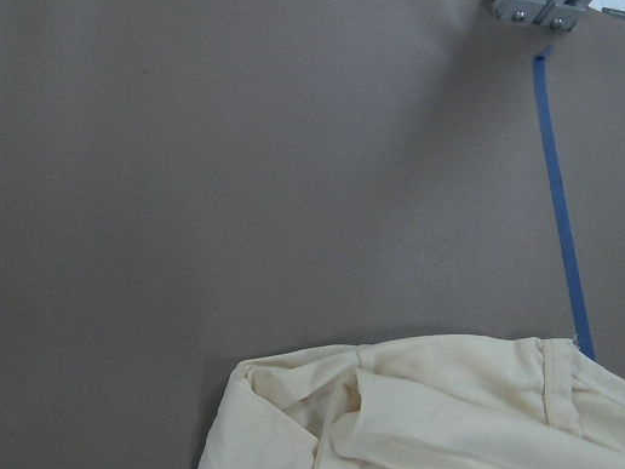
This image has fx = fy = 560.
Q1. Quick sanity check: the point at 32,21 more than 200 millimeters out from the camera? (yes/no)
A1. yes

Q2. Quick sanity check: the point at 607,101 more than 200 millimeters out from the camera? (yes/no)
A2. yes

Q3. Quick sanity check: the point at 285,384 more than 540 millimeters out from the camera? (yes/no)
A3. no

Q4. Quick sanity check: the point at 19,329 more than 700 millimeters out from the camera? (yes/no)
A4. no

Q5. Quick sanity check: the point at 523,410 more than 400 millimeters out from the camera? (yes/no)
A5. no

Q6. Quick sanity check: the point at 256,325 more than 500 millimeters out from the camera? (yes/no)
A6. no

